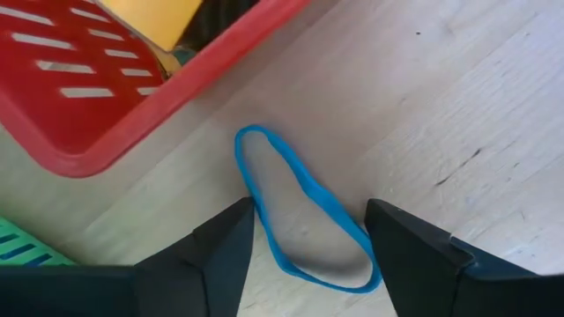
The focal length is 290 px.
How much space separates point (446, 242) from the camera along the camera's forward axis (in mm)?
70

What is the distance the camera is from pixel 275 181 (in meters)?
0.103

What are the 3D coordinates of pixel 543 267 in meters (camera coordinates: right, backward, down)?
(0.096, -0.105, 0.040)

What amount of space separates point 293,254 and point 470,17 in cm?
10.1

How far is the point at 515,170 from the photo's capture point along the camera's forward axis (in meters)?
0.099

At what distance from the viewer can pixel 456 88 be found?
95 mm

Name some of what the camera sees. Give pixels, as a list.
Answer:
- yellow crayon box (151, 16)
- red basket (105, 114)
- blue rubber band (300, 207)

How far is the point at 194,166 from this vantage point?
0.103 metres

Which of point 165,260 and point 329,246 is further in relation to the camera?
point 329,246

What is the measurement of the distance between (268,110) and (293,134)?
0.47 inches

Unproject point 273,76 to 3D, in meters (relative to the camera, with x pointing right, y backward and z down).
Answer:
(-0.004, -0.096, -0.029)

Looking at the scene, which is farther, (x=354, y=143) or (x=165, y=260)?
(x=354, y=143)

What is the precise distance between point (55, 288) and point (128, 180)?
0.246 ft

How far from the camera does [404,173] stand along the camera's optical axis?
0.331 feet

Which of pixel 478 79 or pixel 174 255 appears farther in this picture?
pixel 478 79

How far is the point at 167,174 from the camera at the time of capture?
0.104 m

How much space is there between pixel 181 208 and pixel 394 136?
0.265ft

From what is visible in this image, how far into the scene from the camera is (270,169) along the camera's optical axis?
0.335ft
